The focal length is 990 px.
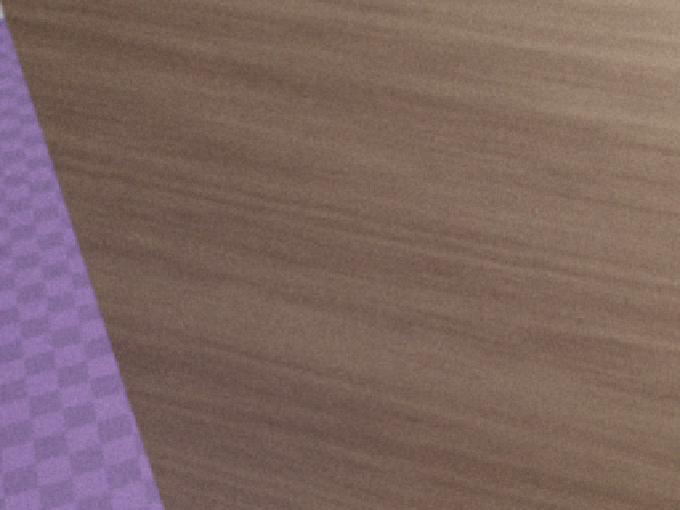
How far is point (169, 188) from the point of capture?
0.403 meters

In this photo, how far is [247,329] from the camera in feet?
1.439

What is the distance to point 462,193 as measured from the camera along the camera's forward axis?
34.2cm

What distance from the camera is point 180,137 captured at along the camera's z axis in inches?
15.05

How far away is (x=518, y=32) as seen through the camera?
29.5 cm

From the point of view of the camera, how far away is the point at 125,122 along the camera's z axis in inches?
15.34

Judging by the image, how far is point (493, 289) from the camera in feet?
1.194

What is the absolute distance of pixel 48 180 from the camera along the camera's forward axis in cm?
232.9

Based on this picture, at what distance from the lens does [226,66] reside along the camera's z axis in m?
0.351
